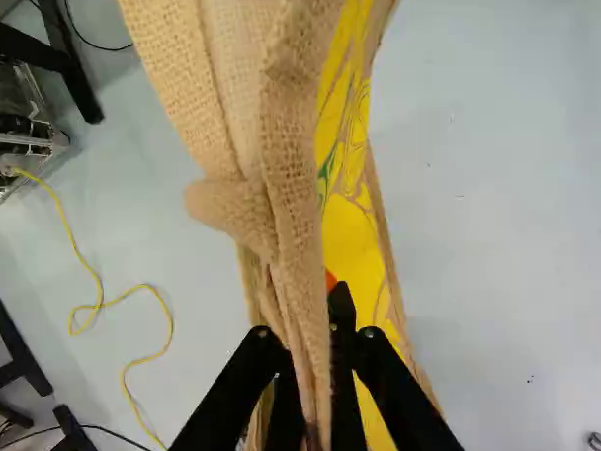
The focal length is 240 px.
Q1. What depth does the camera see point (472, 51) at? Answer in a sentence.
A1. Point (472, 51) is at a depth of 29.1 in.

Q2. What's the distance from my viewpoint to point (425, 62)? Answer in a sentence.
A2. Point (425, 62) lies at roughly 30.2 in from the camera.

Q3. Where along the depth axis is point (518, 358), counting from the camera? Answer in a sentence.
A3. Point (518, 358) lies at roughly 33.3 in from the camera.

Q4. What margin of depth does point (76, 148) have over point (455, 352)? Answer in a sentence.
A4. Seen from the camera, point (76, 148) lies further off than point (455, 352) by about 5.4 in.

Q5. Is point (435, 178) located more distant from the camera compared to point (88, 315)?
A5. No.

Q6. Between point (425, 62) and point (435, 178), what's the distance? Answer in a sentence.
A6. In the real scene, point (425, 62) and point (435, 178) are separated by 15.0 in, point to point.

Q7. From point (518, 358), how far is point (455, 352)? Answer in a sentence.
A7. Taking depth into account, point (518, 358) and point (455, 352) are 9.8 in apart.

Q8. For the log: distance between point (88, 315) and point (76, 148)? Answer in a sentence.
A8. A straight line from point (88, 315) to point (76, 148) would be 29.7 in long.

